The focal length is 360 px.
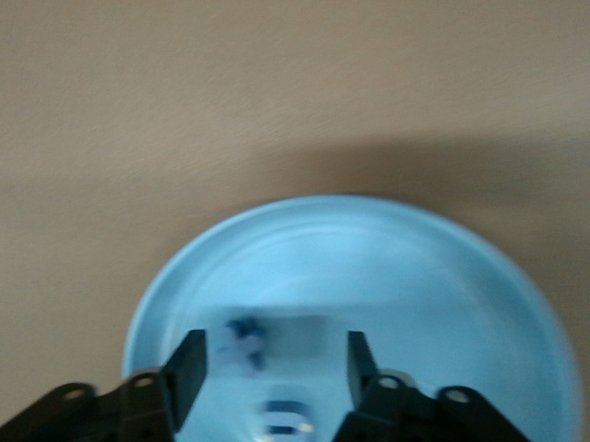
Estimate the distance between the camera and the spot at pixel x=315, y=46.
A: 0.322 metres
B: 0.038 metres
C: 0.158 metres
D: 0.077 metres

C

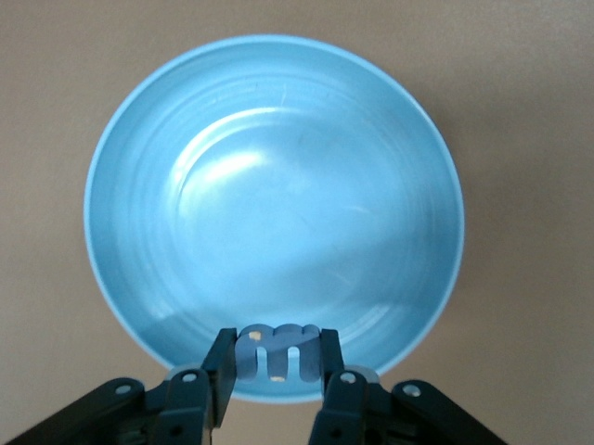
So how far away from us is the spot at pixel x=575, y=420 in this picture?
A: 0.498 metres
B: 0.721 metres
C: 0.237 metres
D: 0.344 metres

C

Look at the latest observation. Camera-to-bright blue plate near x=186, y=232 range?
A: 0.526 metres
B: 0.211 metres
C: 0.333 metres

B

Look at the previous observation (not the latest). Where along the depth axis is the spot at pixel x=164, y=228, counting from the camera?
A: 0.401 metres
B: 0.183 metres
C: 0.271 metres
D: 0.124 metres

B

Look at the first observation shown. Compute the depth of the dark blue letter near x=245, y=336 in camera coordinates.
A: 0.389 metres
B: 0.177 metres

B

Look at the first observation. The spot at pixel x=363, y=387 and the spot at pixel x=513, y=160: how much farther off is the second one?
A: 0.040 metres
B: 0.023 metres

A

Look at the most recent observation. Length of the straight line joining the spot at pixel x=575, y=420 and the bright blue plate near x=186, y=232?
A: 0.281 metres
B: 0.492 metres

A

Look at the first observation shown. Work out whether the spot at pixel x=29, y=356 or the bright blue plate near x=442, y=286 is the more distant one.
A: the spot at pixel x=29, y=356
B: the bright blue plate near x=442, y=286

A

